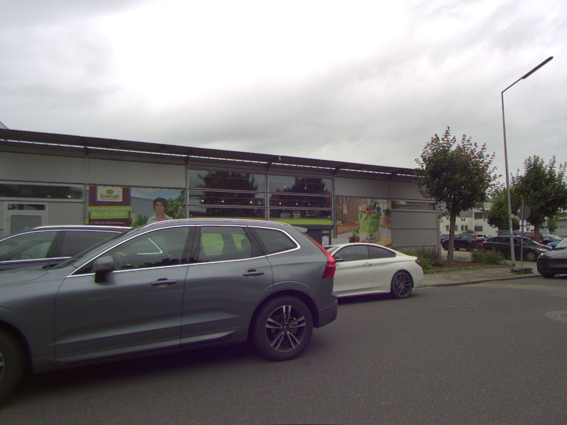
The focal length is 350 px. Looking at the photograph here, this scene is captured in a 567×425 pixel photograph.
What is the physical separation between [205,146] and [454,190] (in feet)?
39.0

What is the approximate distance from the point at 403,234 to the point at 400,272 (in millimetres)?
12535

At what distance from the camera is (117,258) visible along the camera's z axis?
3.63 metres

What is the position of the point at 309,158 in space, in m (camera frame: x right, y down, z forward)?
(1.28, -2.53, 16.94)

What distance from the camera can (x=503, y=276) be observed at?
12.4 meters

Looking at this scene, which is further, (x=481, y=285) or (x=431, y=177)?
(x=431, y=177)

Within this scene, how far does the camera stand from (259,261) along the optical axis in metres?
4.07

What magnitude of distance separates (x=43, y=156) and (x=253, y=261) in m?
13.2

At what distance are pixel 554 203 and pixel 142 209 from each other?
2427 cm

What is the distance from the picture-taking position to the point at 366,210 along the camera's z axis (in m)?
19.2

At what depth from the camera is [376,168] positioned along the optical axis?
19229 mm

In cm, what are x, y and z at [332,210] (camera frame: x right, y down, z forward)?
(265, -10, 1843)

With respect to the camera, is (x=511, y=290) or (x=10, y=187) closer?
(x=511, y=290)

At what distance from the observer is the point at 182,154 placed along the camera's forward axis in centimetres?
1542

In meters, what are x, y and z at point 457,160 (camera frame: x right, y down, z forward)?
(8.42, -2.41, 16.39)

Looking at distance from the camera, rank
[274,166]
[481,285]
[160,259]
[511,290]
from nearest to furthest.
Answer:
[160,259] < [511,290] < [481,285] < [274,166]

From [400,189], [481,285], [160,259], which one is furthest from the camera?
[400,189]

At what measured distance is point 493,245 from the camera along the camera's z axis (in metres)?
17.1

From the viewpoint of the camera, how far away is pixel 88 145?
46.0ft

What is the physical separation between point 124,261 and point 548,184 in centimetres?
2548

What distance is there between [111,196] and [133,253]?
39.2 ft

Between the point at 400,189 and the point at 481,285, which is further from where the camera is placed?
the point at 400,189

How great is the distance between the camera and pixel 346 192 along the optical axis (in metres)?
18.8
